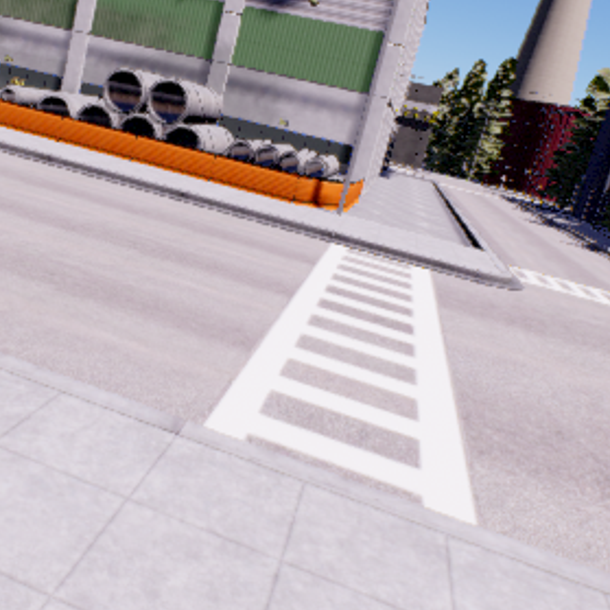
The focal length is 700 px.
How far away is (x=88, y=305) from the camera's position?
10.3m

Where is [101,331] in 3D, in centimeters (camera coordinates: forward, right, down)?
(943, -283, 34)

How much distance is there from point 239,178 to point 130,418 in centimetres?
2036

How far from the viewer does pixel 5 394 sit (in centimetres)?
645

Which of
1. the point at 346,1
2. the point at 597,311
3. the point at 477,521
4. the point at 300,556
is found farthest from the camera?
the point at 346,1

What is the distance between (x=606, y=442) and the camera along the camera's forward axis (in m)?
11.1

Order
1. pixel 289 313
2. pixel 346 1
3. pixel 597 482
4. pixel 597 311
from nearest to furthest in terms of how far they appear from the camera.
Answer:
1. pixel 597 482
2. pixel 289 313
3. pixel 597 311
4. pixel 346 1

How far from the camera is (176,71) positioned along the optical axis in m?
34.7

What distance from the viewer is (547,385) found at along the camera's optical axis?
13.0m

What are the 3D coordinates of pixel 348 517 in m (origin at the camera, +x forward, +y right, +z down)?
(6.38, 0.31, 1.76)

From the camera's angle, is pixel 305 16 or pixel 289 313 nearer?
pixel 289 313

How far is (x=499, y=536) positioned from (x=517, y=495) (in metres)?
1.75

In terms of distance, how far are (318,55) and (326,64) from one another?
0.61 metres

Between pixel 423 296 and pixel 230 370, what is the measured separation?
892 centimetres

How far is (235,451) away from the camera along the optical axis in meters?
6.77

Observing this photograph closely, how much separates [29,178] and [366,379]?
1295 centimetres

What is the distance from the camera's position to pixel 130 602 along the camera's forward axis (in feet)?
14.9

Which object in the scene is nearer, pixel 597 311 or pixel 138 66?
pixel 597 311

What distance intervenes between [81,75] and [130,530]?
115 feet

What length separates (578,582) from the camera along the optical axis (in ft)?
21.5

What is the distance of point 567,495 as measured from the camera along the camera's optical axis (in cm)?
889

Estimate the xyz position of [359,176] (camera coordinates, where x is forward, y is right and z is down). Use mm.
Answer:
(34607, 2487, -6439)

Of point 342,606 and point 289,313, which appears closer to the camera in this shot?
point 342,606
